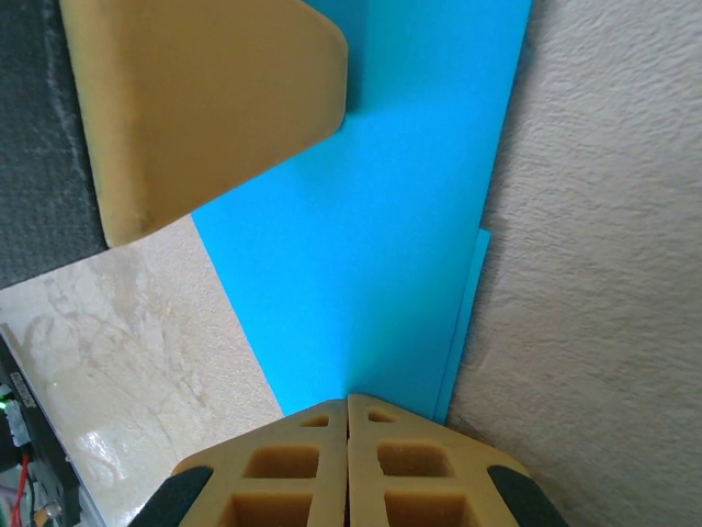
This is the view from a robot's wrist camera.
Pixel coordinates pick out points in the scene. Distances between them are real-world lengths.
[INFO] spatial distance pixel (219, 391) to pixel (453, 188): 10 centimeters
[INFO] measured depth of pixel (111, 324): 19 centimeters
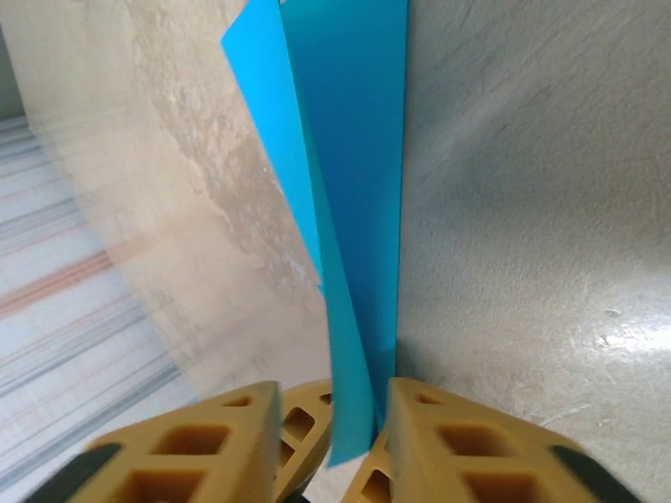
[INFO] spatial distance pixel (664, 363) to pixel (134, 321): 72 centimeters
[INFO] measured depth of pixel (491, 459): 6 centimeters
